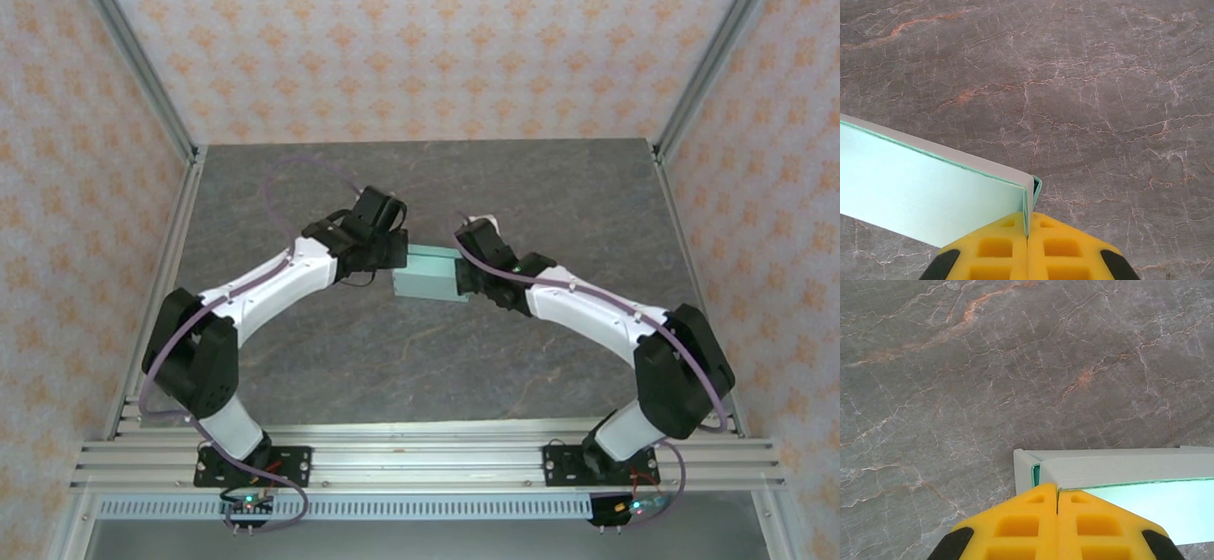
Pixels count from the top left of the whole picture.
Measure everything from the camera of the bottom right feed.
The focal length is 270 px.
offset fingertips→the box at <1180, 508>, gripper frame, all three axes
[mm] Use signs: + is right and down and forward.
[57, 27, 21]
